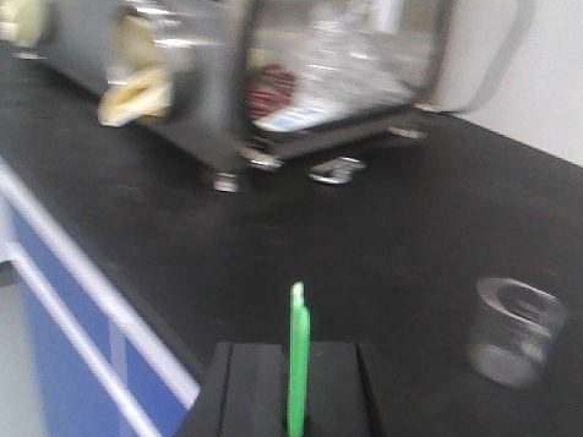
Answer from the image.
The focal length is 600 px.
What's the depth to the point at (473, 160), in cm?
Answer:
Approx. 93.3 cm
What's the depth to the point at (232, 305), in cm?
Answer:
Approx. 57.0 cm
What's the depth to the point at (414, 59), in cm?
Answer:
Approx. 92.7 cm
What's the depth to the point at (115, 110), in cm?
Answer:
Approx. 76.3 cm
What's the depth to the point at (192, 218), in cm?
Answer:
Approx. 70.6 cm
